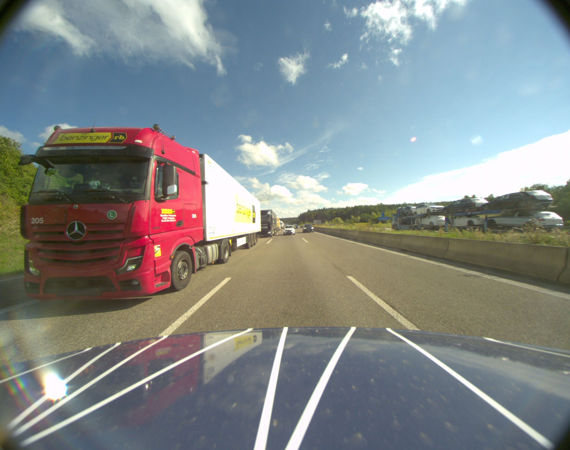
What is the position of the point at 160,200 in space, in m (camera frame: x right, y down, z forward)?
(-2.55, -0.54, 4.05)

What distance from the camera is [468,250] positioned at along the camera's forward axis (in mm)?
7438

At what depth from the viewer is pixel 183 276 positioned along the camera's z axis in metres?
5.13

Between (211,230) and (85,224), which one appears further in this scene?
(211,230)

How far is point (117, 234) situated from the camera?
12.0 ft

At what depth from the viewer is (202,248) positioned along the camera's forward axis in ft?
24.2

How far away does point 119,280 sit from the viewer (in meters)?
3.70

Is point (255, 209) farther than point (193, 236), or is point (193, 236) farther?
point (255, 209)

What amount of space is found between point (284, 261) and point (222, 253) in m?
2.79

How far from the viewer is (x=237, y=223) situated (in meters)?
10.4

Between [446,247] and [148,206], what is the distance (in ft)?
34.7

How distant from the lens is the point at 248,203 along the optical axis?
13.3 meters

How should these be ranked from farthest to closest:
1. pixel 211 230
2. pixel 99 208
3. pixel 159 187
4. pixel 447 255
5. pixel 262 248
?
1. pixel 262 248
2. pixel 447 255
3. pixel 211 230
4. pixel 159 187
5. pixel 99 208

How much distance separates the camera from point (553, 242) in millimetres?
2433

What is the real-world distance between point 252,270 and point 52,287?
5.02m

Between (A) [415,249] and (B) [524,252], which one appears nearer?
(B) [524,252]

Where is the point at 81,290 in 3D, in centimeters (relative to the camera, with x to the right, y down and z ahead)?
(-372, 115, 365)

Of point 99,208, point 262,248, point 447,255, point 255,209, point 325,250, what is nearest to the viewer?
point 99,208

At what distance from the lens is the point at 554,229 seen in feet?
7.75

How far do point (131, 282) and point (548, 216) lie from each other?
6.25m

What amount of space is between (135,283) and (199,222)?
8.61 feet

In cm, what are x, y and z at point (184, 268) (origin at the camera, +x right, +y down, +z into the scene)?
(-267, 108, 528)

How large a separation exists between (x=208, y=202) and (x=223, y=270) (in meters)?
2.76
